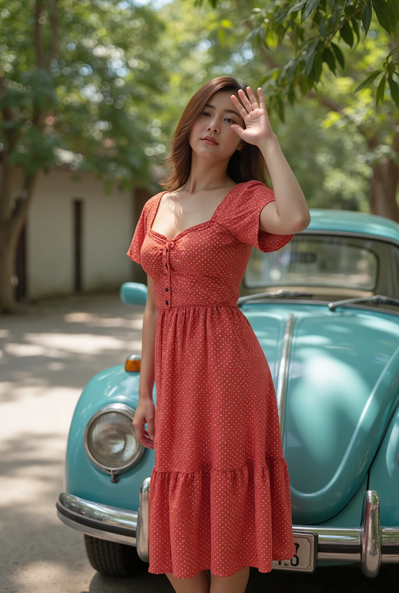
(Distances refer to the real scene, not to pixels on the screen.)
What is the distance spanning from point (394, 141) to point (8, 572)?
10302mm

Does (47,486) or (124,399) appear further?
(47,486)

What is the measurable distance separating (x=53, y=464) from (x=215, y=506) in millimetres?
2800

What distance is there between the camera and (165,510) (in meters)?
2.17

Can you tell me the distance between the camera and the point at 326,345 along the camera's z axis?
125 inches

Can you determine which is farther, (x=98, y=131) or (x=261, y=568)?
(x=98, y=131)

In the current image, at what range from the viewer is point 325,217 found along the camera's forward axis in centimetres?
421

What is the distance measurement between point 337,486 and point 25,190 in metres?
10.5

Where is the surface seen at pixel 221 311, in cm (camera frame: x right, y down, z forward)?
(8, 5, 220)

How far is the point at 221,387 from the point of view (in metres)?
2.12

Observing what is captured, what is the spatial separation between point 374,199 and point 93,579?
1210 centimetres

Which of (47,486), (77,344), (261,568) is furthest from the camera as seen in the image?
(77,344)

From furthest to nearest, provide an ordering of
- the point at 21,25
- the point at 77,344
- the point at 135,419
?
the point at 21,25 > the point at 77,344 > the point at 135,419

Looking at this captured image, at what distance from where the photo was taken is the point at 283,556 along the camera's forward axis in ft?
7.30

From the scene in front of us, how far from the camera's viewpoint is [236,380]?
213 centimetres

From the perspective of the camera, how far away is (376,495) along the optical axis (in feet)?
7.77

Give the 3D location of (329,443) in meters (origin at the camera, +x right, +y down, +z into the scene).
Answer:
(0.53, 0.60, 2.64)

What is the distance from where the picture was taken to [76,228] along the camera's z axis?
1705 cm

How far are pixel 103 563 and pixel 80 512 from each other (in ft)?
1.69

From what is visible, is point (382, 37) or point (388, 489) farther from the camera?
point (382, 37)

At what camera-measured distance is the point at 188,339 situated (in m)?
2.19

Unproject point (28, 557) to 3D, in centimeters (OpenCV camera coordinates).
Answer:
(-89, 135, 334)

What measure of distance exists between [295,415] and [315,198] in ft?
93.0
